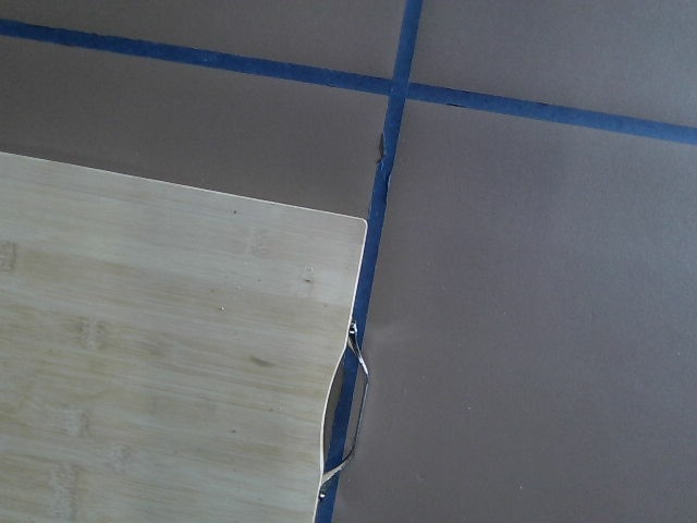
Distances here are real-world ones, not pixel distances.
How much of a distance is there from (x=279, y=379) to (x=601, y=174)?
0.791 ft

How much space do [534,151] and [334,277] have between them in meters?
0.148

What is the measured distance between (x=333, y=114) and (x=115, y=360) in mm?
208

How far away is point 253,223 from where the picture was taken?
315 mm

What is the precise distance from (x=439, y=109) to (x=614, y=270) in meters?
0.152

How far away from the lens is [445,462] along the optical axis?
0.330 metres

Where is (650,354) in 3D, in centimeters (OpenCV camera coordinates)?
(19.3, 6.1, 32.3)

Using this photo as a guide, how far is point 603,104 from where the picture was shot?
1.033ft

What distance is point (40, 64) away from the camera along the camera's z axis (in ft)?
1.059

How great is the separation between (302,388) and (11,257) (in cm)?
20.2

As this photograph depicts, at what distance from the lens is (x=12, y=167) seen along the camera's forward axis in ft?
1.042

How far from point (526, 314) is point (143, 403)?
25.2 centimetres

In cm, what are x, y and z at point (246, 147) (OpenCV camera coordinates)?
(-6.6, -7.2, 32.2)

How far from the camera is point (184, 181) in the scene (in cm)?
32.3

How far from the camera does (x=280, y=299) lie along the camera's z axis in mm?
316

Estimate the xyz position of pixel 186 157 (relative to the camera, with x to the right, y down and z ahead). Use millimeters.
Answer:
(-105, -66, 323)

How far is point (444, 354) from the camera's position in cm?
32.6

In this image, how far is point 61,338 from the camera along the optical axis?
32.0 cm
